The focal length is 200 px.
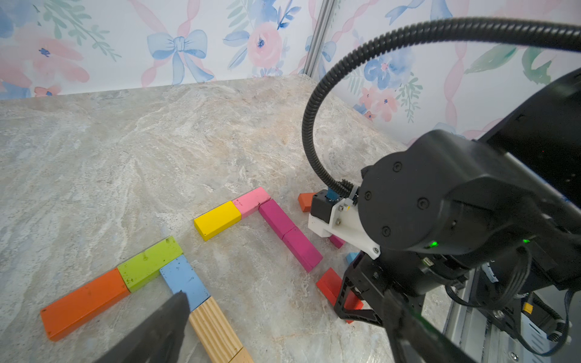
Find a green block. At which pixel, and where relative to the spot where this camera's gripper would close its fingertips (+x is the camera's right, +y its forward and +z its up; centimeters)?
(149, 263), offset (-15.3, 13.2, -3.3)

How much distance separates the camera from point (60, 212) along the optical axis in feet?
0.82

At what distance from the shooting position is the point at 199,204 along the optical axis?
0.31m

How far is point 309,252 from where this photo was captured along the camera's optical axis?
11.36 inches

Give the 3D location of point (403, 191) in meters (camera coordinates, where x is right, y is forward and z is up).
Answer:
(0.064, 0.111, -0.004)

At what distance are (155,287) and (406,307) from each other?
25.3cm

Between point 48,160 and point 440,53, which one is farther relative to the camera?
point 440,53

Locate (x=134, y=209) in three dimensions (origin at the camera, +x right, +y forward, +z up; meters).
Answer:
(-0.207, 0.277, -0.032)

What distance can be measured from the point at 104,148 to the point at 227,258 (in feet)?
0.87

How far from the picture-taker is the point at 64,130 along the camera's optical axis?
0.33 metres

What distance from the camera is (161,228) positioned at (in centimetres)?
27.0

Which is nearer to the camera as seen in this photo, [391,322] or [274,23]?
[391,322]

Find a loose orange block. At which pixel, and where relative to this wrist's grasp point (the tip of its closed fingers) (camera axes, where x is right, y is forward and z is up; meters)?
(304, 201), offset (0.031, 0.254, 0.023)

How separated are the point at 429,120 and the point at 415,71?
0.440 feet

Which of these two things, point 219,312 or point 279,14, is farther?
point 279,14

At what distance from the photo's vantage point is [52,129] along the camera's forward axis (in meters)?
0.32

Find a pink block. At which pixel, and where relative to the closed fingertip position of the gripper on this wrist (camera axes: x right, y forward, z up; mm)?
(251, 201), offset (-55, 224, 25)

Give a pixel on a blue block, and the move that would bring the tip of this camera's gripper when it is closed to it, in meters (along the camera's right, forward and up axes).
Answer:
(184, 277), offset (-0.114, 0.132, -0.047)

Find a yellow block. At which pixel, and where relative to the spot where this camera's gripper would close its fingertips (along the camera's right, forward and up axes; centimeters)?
[217, 220], offset (-9.6, 18.8, 0.3)

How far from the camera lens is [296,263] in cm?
28.7

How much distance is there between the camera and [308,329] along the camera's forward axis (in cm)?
24.1

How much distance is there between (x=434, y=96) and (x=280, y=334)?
2.158 feet
